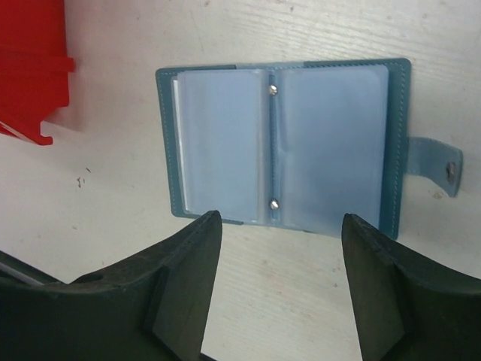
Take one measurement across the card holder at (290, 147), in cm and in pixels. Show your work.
True size ~ 18.5 cm
Edge pixels: (166, 156), (452, 146)
Apparent size = sqrt((452 - 166)**2 + (156 - 146)**2) = 286 px
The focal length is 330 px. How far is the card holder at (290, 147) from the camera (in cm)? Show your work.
Distance = focal length * true size / apparent size = 330 * 18.5 / 286 = 21.3 cm
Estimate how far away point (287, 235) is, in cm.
22.2
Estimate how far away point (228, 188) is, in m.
0.218
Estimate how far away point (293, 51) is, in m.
0.191
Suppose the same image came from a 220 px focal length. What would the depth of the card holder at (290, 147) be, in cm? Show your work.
Distance = focal length * true size / apparent size = 220 * 18.5 / 286 = 14.2 cm
